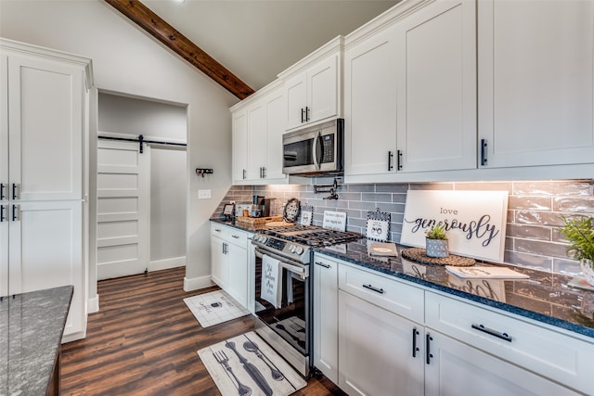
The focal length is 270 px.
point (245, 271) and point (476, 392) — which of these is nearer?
point (476, 392)

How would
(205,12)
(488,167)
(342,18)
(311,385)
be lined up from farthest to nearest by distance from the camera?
(205,12) → (342,18) → (311,385) → (488,167)

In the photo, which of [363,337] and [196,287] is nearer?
[363,337]

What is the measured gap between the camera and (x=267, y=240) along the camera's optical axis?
2.31 meters

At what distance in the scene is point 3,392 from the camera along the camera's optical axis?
628mm

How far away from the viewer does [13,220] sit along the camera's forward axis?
2016 mm

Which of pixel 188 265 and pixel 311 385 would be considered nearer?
pixel 311 385

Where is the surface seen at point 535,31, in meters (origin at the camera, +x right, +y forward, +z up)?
(1.04, 1.16, 0.72)

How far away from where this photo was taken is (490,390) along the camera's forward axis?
3.43ft

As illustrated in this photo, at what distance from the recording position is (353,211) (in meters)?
2.44

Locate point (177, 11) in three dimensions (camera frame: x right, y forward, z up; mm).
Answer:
(-1312, 2932, 2052)

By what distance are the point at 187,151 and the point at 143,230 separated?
1.65m

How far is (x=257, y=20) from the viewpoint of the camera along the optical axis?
2752 millimetres

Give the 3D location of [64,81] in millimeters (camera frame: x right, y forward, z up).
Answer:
(-1892, 2170, 952)

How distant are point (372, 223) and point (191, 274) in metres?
2.56

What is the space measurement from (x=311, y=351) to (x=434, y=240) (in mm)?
1168

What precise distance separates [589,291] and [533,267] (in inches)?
12.2

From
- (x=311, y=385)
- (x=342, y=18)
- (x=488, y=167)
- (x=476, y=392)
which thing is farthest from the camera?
(x=342, y=18)

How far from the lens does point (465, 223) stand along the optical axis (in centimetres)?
164

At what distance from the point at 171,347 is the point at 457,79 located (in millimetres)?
2858

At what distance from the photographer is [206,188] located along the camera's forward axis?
3.62 metres

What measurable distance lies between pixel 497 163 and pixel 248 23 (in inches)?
107

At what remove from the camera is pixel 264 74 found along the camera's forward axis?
3.35 m
